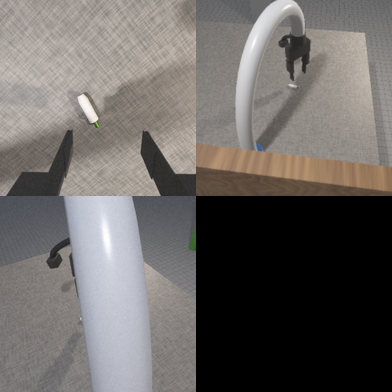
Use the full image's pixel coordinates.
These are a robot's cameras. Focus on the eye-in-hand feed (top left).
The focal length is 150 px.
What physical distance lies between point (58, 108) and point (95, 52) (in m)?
0.09

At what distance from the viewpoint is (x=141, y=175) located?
8.90 inches

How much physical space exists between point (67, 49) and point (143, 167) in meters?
0.20

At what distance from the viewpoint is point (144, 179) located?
22.8cm

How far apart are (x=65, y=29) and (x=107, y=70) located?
0.07 metres

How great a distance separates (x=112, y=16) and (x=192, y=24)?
9.2cm

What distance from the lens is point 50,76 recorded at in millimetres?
184

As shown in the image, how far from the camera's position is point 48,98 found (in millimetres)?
192

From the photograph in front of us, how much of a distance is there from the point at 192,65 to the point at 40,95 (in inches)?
7.59

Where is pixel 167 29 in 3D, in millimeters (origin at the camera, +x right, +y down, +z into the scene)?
(80, -79, 169)

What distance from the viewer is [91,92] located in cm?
19.0

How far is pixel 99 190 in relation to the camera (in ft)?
0.77

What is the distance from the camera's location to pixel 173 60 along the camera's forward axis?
17.9 centimetres

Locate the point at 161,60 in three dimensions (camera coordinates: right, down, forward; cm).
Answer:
(7.6, -4.6, 17.9)

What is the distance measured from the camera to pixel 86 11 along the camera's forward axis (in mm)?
164

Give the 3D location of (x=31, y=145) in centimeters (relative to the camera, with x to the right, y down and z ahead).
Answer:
(-9.4, 6.7, 21.1)

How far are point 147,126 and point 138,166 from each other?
0.07 m

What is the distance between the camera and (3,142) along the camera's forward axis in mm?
209
